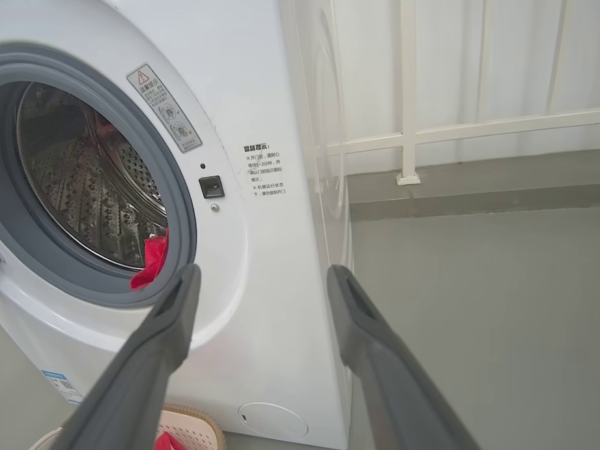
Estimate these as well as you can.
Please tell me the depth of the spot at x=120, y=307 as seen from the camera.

Roughly 40.8 centimeters

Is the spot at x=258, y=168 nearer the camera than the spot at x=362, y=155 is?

Yes

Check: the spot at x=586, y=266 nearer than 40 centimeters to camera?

No

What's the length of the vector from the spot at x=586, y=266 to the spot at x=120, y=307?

Roughly 90.9 centimeters

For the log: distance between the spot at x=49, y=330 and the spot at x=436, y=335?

Roughly 66.9 centimeters

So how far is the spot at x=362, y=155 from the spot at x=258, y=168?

Roughly 81.0 centimeters

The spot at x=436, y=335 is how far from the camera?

Roughly 63.1 centimeters

